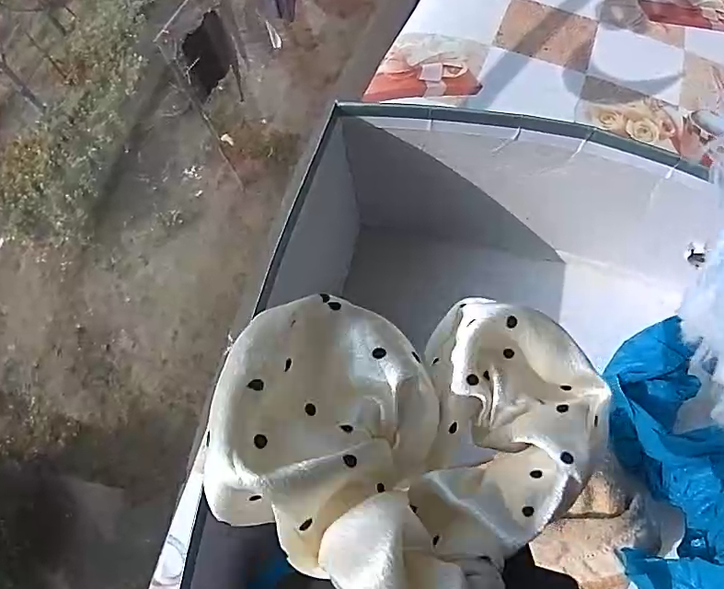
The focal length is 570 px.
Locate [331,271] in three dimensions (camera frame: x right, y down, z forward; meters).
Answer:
(-0.014, -0.011, 0.267)

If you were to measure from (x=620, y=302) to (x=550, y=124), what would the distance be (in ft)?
0.37

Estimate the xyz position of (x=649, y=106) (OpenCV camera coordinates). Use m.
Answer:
(0.183, -0.131, 0.324)

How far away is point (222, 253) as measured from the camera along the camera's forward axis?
1.38 meters

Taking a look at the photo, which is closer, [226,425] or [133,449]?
[226,425]

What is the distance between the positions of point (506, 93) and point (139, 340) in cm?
118.2

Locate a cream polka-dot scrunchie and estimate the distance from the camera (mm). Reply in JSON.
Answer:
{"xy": [401, 430], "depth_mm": 103}

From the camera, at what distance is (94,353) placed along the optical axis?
1310mm

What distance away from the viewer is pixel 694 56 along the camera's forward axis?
339 mm

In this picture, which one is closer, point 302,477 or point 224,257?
point 302,477

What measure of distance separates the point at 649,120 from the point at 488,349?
289 millimetres

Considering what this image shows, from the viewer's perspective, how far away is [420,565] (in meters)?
0.08

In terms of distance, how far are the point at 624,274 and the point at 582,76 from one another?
15.2 cm

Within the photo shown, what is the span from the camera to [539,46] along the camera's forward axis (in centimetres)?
35.2

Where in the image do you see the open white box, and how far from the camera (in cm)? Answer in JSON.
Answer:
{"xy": [465, 190], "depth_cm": 26.0}

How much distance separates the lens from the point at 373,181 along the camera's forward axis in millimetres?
268

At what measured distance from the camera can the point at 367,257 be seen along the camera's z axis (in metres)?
0.30

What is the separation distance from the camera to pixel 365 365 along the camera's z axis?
0.347 ft

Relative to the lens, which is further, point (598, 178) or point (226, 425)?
point (598, 178)
